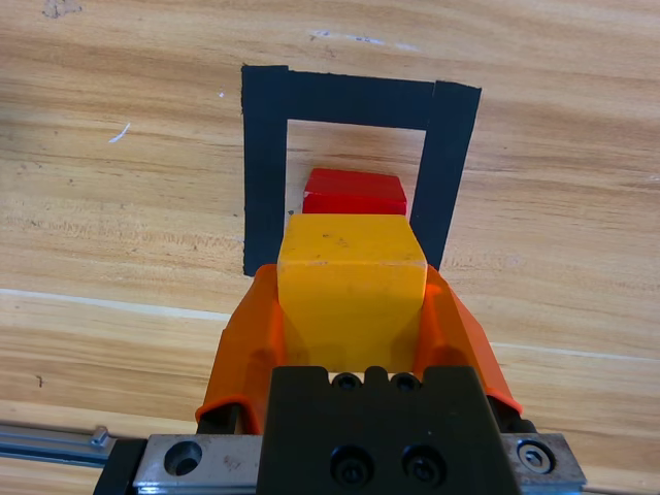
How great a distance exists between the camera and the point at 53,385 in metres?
0.265

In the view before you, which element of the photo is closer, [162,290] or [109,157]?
[109,157]

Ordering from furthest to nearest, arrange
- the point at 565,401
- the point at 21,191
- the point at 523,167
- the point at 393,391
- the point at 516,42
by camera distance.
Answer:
the point at 565,401, the point at 21,191, the point at 523,167, the point at 516,42, the point at 393,391

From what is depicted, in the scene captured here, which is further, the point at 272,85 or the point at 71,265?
the point at 71,265

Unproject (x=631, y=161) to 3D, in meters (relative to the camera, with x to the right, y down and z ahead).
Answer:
(0.135, -0.042, 0.179)

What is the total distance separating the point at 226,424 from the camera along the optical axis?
88 mm

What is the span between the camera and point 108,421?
0.277 meters

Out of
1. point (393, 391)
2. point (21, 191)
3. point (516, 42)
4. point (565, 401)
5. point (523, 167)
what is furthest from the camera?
point (565, 401)

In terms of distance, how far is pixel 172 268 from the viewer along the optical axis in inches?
8.63

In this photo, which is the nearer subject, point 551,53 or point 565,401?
point 551,53

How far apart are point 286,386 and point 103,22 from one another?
6.92 inches

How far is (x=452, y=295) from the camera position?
121 mm

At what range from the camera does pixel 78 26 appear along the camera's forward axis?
0.556 ft

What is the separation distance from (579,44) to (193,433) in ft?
1.005

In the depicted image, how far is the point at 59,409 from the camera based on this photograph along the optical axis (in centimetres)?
27.5

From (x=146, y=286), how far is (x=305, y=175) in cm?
11.1

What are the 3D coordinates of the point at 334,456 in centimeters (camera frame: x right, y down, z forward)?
(0.1, 3.3, 6.7)

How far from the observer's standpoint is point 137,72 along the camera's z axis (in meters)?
0.176

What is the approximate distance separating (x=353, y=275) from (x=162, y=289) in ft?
0.491

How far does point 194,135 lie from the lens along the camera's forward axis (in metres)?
0.187

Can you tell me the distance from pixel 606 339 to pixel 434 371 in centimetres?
19.3

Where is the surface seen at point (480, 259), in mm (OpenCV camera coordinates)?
(76, 2, 205)

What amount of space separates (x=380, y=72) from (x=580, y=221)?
11.9 cm
